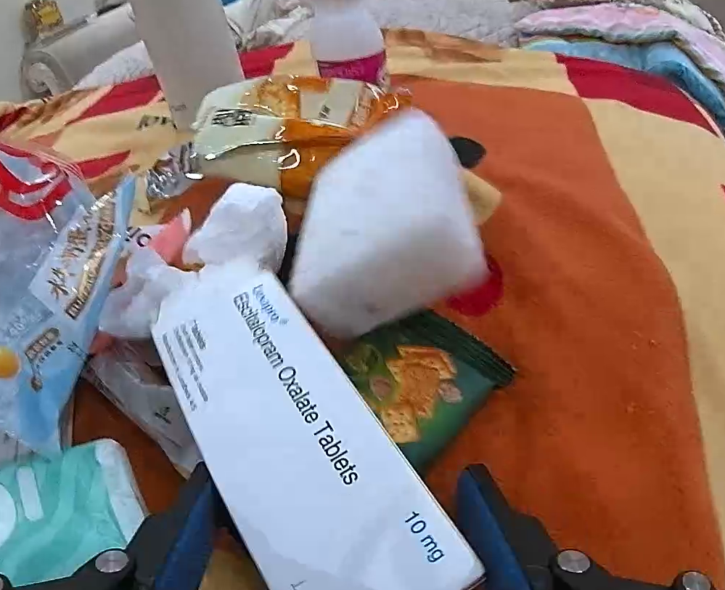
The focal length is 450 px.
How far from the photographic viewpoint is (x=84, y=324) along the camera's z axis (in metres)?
0.12

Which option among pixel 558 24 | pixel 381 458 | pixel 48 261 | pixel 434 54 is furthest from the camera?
pixel 558 24

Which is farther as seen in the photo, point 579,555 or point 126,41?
point 126,41

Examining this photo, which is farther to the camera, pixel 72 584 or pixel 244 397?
pixel 244 397

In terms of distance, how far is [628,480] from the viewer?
0.11 metres

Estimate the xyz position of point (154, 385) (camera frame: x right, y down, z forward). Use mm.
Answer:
(-70, 29, 138)

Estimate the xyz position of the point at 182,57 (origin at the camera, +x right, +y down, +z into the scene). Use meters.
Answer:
(-0.124, -0.176, 0.273)

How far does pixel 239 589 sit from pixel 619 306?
0.16m

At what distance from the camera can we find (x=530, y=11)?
929 millimetres

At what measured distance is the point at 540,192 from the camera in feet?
0.66

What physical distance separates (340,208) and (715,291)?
0.16 meters

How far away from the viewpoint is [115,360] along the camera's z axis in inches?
5.79

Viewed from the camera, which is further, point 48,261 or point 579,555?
point 48,261

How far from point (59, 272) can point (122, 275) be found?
0.04 meters

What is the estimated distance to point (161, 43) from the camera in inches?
10.37

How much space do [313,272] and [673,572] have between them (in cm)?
13.9

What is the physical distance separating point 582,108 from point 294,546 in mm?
320

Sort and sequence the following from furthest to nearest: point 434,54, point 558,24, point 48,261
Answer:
point 558,24 > point 434,54 > point 48,261

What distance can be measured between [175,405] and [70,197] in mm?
84

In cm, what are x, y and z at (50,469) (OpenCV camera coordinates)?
(-9.3, 4.9, 10.2)

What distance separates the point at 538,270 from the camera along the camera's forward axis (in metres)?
0.17

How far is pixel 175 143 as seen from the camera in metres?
0.31

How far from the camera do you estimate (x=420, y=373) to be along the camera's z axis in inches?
5.31
